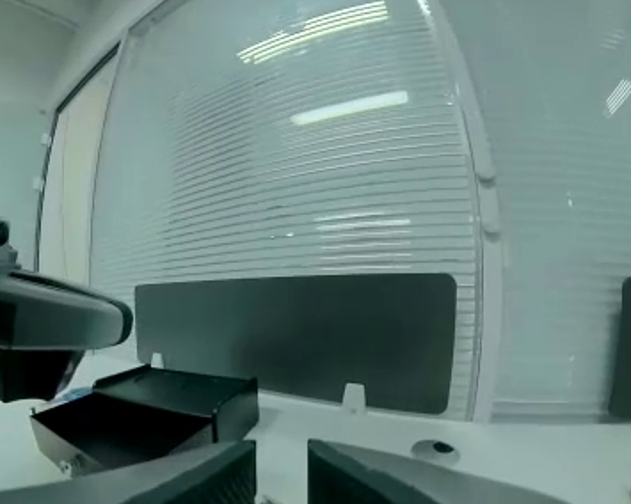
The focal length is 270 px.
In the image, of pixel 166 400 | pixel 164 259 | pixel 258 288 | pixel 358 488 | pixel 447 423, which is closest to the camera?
pixel 358 488

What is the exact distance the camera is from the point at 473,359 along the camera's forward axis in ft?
1.323

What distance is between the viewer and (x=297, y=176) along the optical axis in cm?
59.2

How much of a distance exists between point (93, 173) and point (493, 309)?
4.595 feet

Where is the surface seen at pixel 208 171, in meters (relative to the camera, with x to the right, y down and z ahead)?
(-0.279, -0.226, 0.692)

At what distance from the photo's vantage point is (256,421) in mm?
377

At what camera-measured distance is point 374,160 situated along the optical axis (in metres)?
0.536

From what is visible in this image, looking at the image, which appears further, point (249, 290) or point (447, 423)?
point (249, 290)

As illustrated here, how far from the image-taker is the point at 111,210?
0.848 metres

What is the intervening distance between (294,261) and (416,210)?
0.853 feet

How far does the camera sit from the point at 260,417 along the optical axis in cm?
39.7

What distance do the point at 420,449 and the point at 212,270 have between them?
0.580m

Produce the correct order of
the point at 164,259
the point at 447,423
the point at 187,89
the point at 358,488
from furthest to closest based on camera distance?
the point at 187,89 > the point at 164,259 > the point at 447,423 > the point at 358,488

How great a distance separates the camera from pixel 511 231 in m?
0.424

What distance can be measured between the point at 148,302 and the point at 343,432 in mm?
616

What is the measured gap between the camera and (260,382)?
0.504 m

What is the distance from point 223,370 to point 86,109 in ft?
6.389

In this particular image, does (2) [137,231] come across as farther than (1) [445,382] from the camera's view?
Yes

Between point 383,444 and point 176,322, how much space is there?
54.9cm

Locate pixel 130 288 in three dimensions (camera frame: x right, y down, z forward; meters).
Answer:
(-0.603, 0.098, 0.751)

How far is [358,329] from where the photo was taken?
1.498 feet

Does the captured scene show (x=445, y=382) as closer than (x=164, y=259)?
Yes

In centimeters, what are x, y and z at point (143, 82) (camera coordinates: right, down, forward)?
(-66.7, -73.5, 91.7)
